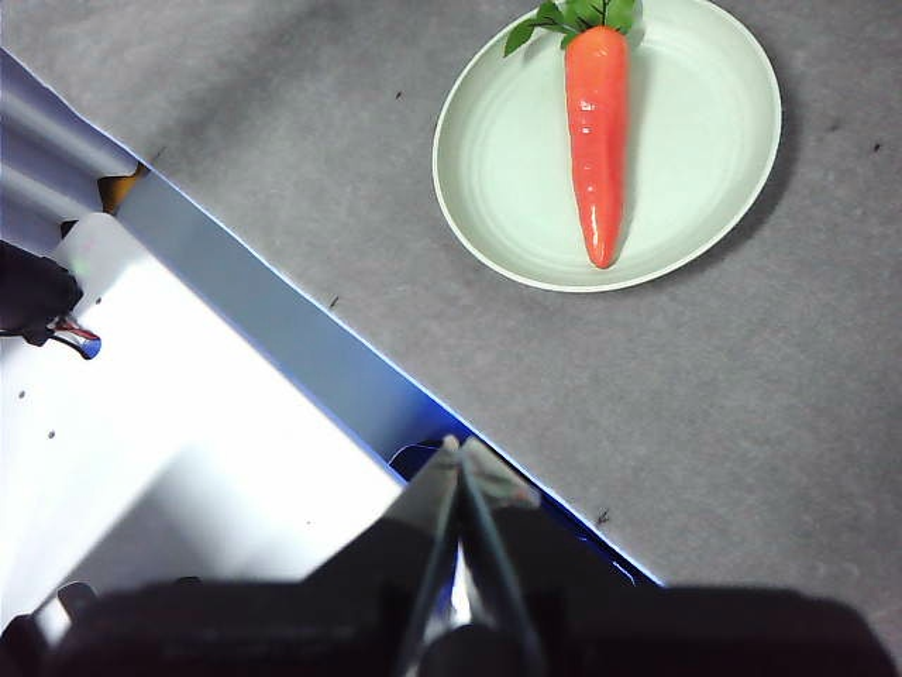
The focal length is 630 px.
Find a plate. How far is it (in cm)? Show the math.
Pixel: (702, 81)
Endpoints: (433, 170), (780, 125)
Size in pixels = sqrt((780 - 433)^2 + (170 - 125)^2) = 350 px
True size ≈ 20.0 cm
Distance = focal length * true size / size in pixels = 630 * 20.0 / 350 = 36.0 cm
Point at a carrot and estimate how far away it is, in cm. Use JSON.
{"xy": [594, 27], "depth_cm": 38.8}
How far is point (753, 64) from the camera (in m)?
0.355
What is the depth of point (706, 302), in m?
0.349
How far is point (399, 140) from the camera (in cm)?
44.6
